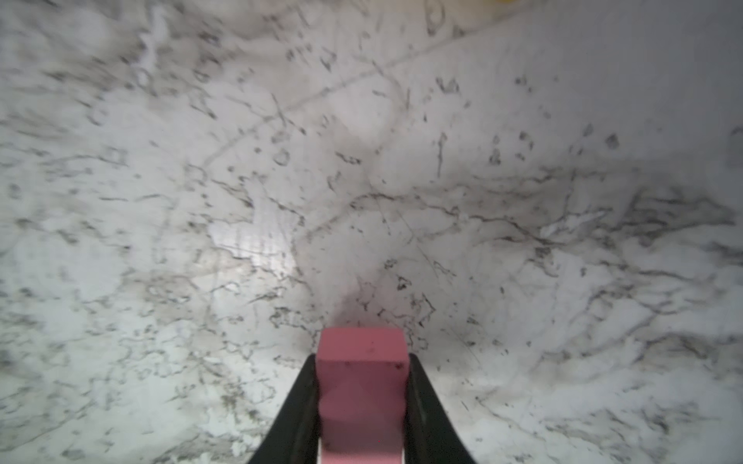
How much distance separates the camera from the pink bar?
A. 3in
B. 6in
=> A
